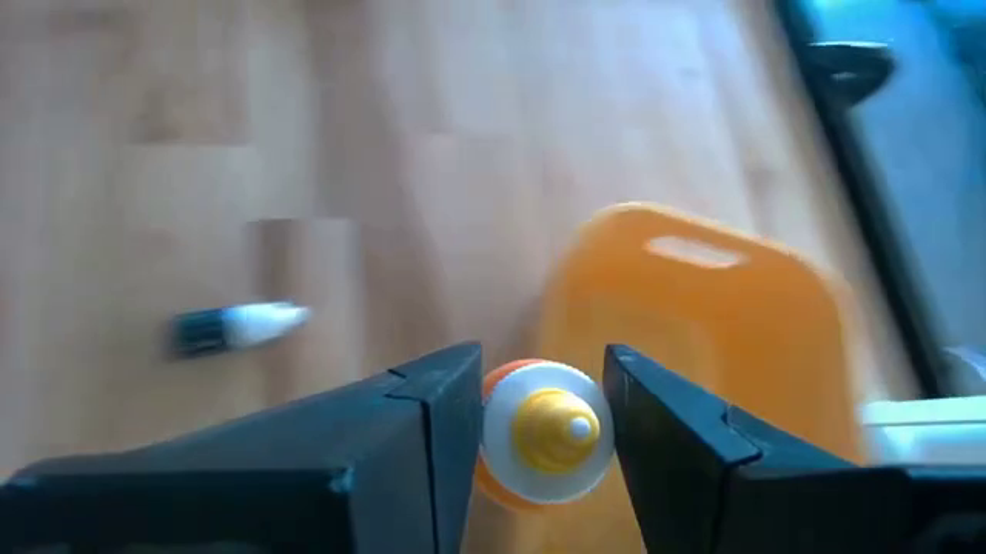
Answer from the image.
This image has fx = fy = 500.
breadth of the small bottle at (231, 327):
19 mm
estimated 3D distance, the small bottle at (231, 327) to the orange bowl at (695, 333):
240 mm
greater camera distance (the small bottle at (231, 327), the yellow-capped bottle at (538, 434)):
the small bottle
